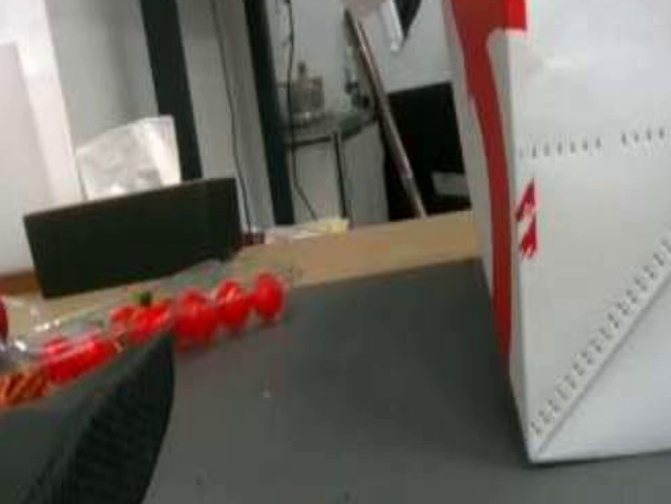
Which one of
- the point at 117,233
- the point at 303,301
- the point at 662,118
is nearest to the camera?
the point at 662,118

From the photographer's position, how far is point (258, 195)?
1476 millimetres

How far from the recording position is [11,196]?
893mm

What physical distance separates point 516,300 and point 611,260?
0.038m

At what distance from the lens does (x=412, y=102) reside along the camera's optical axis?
2837 millimetres

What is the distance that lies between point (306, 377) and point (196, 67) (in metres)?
0.861

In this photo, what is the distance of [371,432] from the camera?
328mm

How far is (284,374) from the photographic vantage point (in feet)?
1.399

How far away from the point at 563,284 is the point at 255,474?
0.159 metres

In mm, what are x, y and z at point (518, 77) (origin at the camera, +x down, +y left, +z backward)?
(-47, -67, -242)

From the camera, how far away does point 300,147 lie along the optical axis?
1952 millimetres

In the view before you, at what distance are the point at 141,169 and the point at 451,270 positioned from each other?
1.423 ft

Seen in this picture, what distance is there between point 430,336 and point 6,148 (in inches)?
26.18

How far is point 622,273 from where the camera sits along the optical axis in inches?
9.67

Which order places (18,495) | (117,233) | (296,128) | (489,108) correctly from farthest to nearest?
1. (296,128)
2. (117,233)
3. (489,108)
4. (18,495)

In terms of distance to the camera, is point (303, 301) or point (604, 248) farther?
point (303, 301)

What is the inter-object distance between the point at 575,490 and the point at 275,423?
0.564ft

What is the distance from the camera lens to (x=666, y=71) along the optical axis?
0.770ft

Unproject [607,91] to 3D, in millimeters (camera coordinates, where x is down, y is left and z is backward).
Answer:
(-44, -99, -238)

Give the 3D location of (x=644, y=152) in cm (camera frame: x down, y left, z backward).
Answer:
(-2.7, -11.4, -23.9)

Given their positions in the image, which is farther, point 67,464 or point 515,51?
point 515,51

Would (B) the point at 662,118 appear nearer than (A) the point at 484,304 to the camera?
Yes

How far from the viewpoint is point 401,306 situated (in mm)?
510
